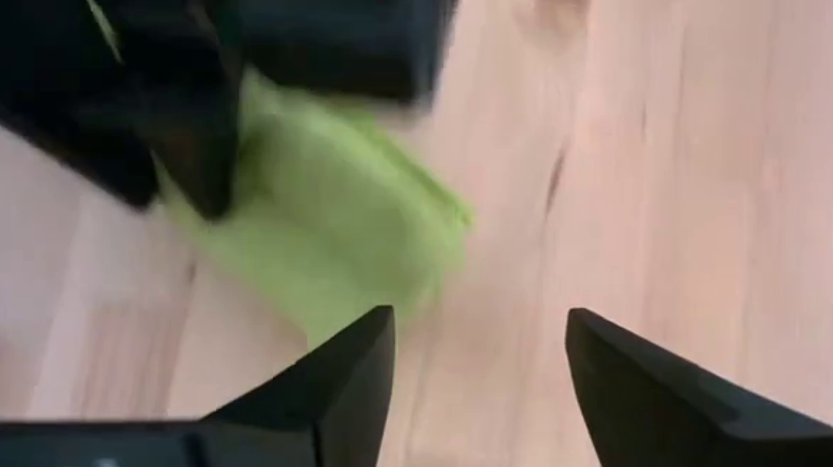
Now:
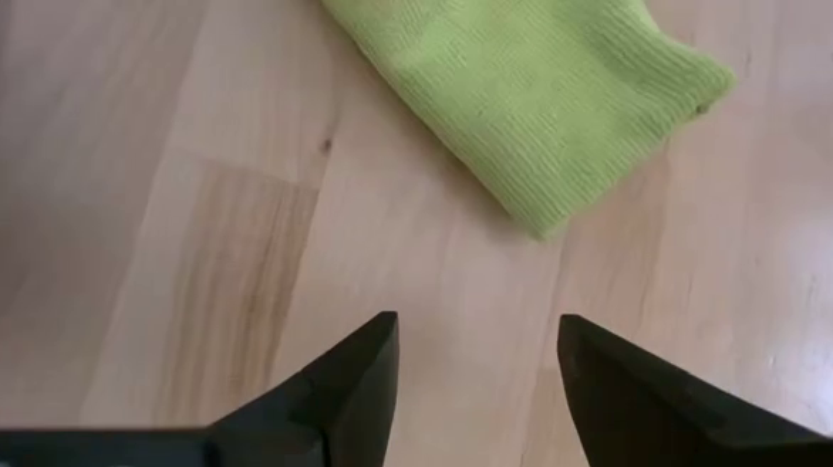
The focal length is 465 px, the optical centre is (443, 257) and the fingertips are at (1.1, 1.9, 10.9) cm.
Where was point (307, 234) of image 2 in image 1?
[178, 351]
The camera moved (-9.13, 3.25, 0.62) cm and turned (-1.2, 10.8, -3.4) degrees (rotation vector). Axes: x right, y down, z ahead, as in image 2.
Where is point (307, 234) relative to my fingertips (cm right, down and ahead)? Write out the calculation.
In image 1: (178, 351)
Lens distortion: small
Without the rotation = (178, 351) rotated by (1.2, -10.8, 3.4) degrees = (42, 333)
Parallax in x = 42 - 307 = -265 px
Pixels from centre = 42 - 443 = -401 px
Depth = (focal length * move right - pixels from centre * move ahead) / parallax = (465 * (-9.13) - (-401) * 0.62) / (-265) = (-4245.45 - (-248.62)) / (-265) = -3996.83 / (-265) = 15.1 cm
Right of the camera = (x - centre x) * depth / focal length = (307 - 443) * 15.1 / 465 = -4.4 cm
Down from the camera = (y - centre y) * depth / focal length = (234 - 257) * 15.1 / 465 = -0.7 cm
Offset = (right, down, depth) - fingertips = (-4.4, -0.7, 15.1) - (1.1, 1.9, 10.9) = (-5.5, -2.6, 4.2) cm
Between the fingers? no
